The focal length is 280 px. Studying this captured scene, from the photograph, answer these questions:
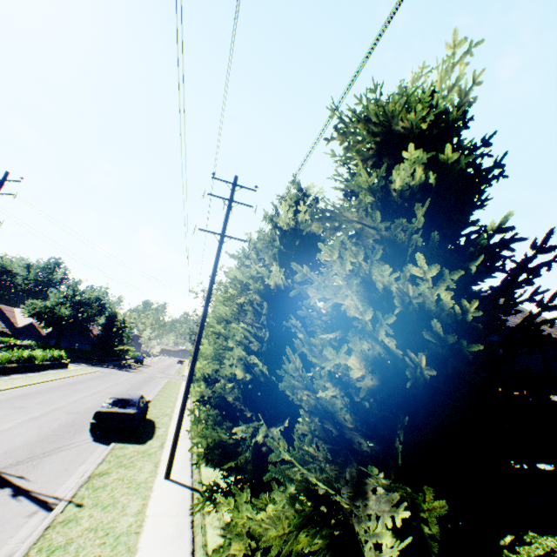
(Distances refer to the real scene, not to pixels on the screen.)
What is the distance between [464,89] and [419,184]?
1575mm

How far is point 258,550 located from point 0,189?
68.3 ft

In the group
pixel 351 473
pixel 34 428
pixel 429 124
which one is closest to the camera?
pixel 351 473

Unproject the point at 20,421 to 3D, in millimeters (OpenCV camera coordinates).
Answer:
(-11828, 6562, 12766)

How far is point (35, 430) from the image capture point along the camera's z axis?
12.0m

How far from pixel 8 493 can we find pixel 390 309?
34.9 feet

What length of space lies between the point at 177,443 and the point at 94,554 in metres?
4.01

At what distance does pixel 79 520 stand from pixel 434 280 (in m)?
9.04

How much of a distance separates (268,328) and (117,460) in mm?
7578

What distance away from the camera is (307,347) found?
11.8ft

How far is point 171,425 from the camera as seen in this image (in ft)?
51.8

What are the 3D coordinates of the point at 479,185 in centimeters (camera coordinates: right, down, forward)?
(272, -125, 377)

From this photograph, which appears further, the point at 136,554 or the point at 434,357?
the point at 136,554

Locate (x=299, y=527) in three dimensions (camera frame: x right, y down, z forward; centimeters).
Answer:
(19, 219, 245)

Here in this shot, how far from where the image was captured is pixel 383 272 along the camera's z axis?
116 inches

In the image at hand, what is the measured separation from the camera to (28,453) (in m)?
9.65

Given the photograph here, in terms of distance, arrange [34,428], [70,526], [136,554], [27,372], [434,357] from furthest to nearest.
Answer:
[27,372], [34,428], [70,526], [136,554], [434,357]

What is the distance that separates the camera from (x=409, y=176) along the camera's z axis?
371cm

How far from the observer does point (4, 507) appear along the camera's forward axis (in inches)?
261

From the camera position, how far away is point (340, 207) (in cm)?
402

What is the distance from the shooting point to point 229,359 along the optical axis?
886cm

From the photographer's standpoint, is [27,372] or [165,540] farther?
[27,372]
